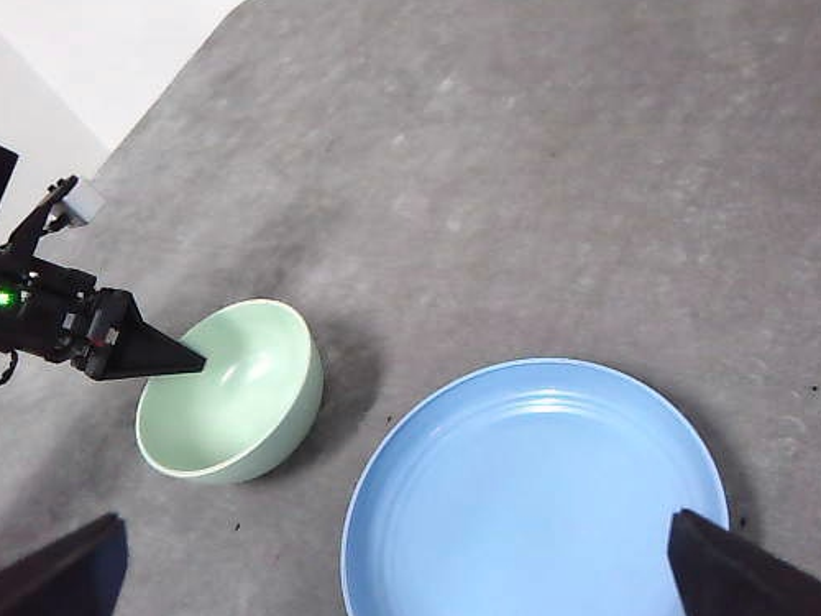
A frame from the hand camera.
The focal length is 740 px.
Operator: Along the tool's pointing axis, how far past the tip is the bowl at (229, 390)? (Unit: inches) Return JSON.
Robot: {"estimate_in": 16}
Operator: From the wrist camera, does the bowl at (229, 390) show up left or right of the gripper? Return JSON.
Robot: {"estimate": "left"}
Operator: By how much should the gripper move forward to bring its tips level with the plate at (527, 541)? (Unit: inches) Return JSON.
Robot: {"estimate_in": 9}
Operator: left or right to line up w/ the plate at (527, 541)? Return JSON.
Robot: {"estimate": "right"}
